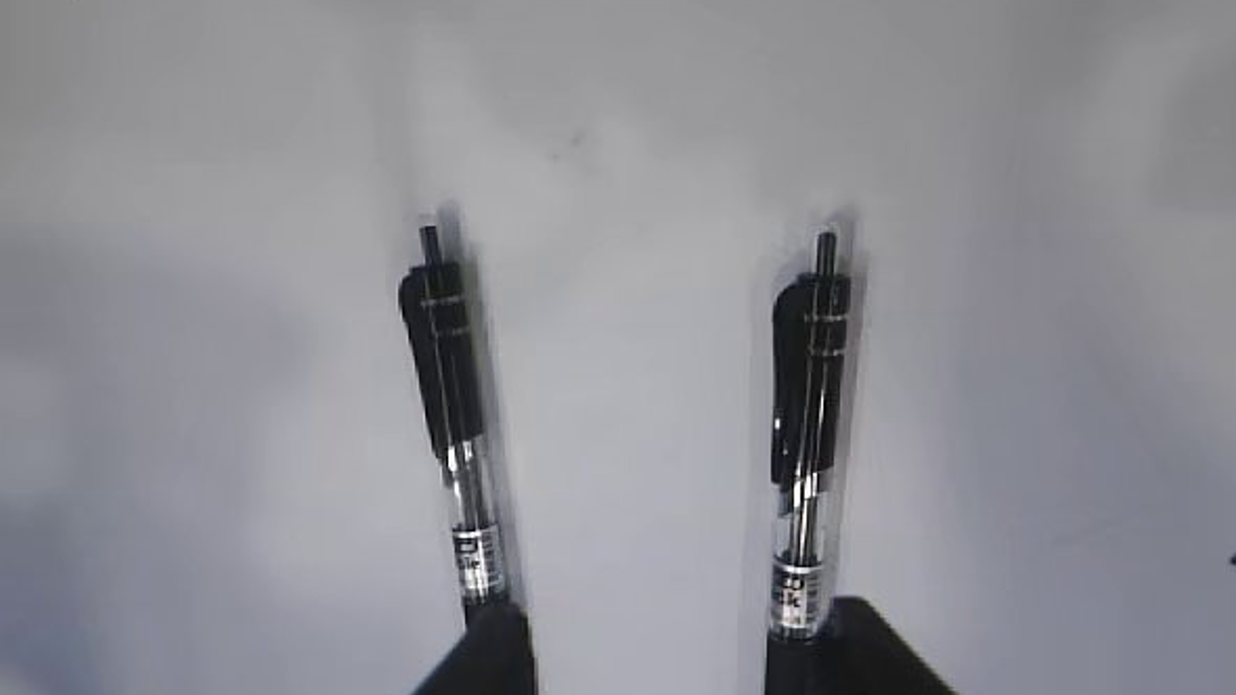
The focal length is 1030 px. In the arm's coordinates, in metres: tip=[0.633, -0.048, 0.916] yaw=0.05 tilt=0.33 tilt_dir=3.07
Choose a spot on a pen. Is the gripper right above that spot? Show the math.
Pen: at (807, 310)
Spot straight below the gripper: (820, 353)
Gap right in the image ≈ -0.004 m
Gap up in the image ≈ 0.008 m
Image right, in the arm's axes = (cos(yaw), sin(yaw)) = (cos(0.05), sin(0.05)) = (0.999, 0.050)
Image up, in the arm's axes = (-sin(yaw), cos(yaw)) = (-0.050, 0.999)
Move = gap right × image right + gap up × image up = -0.004 × (0.999, 0.050) + 0.008 × (-0.050, 0.999) = (-0.004, 0.008) m
Target = tip + move = (0.633, -0.048) + (-0.004, 0.008) = (0.629, -0.040) m
Distance to move = √((-0.004)² + 0.008²) = 0.009 m
Lined up (within 0.02 m)? 0.009 < 0.02, so yes
